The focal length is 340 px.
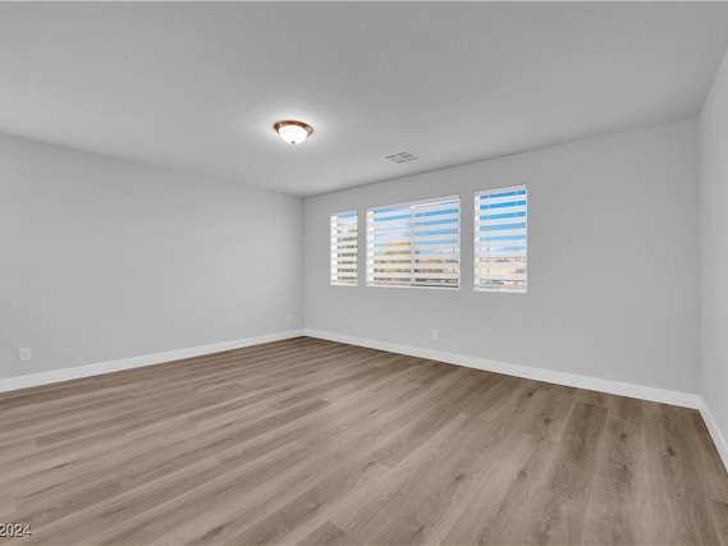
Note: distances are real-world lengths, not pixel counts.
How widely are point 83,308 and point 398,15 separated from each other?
4347mm

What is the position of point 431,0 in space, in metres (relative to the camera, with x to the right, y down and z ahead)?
(0.34, -1.37, 1.69)

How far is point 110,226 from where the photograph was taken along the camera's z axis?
4.06 meters

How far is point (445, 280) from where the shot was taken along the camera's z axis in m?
4.49

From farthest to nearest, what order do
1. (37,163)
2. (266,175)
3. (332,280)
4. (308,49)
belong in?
(332,280), (266,175), (37,163), (308,49)

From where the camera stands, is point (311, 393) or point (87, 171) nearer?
point (311, 393)

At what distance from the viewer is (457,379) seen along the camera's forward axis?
371 cm

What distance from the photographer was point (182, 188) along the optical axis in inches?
184

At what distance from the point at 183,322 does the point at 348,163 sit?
3.15 meters

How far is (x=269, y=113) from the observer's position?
2915 millimetres

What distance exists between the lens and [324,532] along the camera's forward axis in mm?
1507

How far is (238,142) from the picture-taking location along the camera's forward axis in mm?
3600

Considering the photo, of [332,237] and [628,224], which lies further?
[332,237]

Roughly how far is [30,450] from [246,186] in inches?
160

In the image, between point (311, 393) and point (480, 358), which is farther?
point (480, 358)

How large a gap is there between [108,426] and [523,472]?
117 inches

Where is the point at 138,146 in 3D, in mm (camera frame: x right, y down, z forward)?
(-2469, -1388, 3715)

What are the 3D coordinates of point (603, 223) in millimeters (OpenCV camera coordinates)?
(2384, -495, 3305)

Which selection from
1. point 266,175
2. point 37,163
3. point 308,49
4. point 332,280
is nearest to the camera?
point 308,49

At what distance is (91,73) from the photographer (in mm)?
2348

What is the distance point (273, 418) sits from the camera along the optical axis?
8.86ft

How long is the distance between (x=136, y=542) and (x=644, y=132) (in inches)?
184

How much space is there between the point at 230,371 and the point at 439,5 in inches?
156
